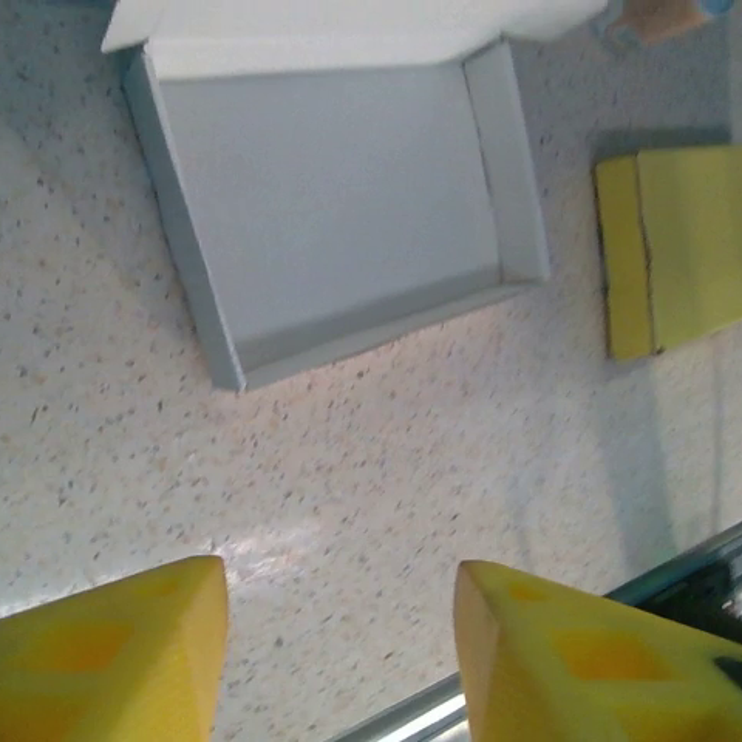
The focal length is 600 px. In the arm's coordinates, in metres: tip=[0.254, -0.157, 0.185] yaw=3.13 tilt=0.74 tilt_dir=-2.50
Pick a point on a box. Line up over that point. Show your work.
Box: pixel (688, 215)
Where the gripper would land: (84, 440)
Error right in the image ≈ 0.389 m
Error up in the image ≈ 0.126 m
Image right, in the arm's axes = (cos(yaw), sin(yaw)) = (cos(3.13), sin(3.13)) = (-1.000, 0.012)
Image up, in the arm's axes = (-sin(yaw), cos(yaw)) = (-0.012, -1.000)
Move = error right × image right + error up × image up = 0.389 × (-1.000, 0.012) + 0.126 × (-0.012, -1.000) = (-0.391, -0.121) m
New position = tip + move = (0.254, -0.157) + (-0.391, -0.121) = (-0.137, -0.278) m
Length of the move = √((-0.391)² + (-0.121)²) = 0.409 m
Lined up to begin with (within 0.02 m)? 0.409 ≥ 0.02, so no
